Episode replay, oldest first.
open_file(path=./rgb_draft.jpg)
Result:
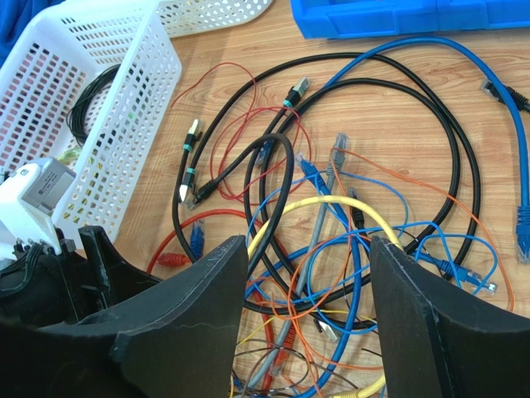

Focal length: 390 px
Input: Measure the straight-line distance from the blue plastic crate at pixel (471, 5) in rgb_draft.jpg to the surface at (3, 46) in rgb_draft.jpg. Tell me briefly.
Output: ~71.1 cm
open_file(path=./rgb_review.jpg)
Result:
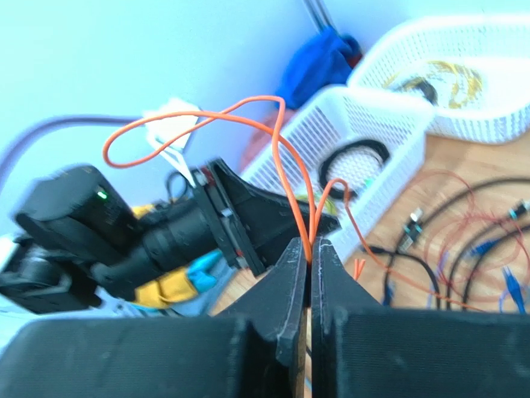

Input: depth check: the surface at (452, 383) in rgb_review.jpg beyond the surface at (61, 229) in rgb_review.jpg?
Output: No
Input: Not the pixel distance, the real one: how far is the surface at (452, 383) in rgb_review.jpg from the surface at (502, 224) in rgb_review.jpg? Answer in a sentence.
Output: It comes to 56.4 cm.
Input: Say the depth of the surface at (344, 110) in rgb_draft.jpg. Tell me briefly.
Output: Somewhere near 41.2 cm.
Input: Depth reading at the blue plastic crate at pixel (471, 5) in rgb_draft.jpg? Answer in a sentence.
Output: It's about 32.6 cm away.
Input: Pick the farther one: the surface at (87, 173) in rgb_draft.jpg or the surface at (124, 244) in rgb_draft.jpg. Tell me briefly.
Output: The surface at (124, 244) in rgb_draft.jpg, I'd say.
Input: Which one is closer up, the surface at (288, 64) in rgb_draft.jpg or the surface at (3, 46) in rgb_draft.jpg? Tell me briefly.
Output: Looks like the surface at (288, 64) in rgb_draft.jpg.
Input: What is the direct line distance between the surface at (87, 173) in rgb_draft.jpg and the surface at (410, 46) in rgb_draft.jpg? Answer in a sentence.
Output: That's roughly 36.6 cm.
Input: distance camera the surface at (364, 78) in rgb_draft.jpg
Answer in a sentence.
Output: Its depth is about 40.9 cm.
